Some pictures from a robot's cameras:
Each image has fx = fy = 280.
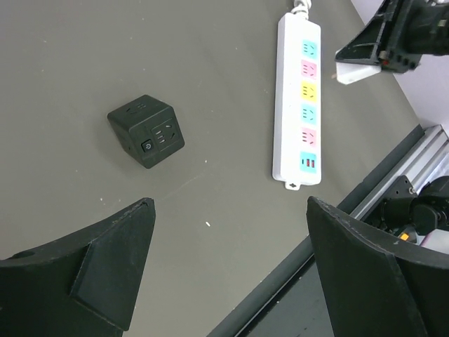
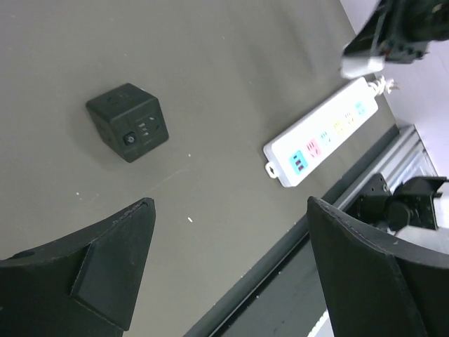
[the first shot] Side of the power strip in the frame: right.
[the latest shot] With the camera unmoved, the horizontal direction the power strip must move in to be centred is left.
